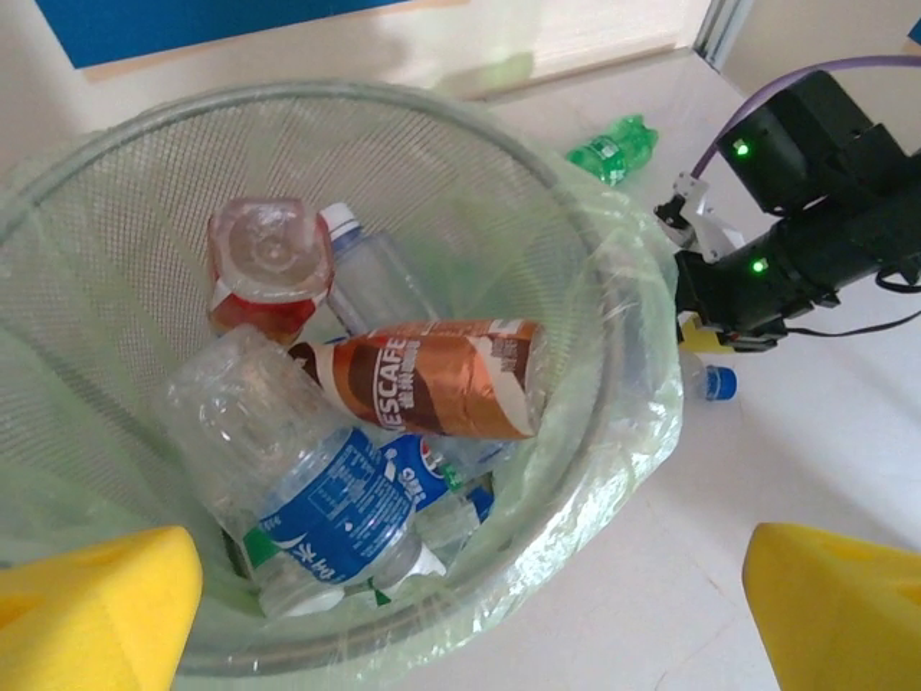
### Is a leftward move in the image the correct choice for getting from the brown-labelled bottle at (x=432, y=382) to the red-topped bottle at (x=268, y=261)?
yes

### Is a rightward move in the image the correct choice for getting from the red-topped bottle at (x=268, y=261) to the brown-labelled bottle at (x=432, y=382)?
yes

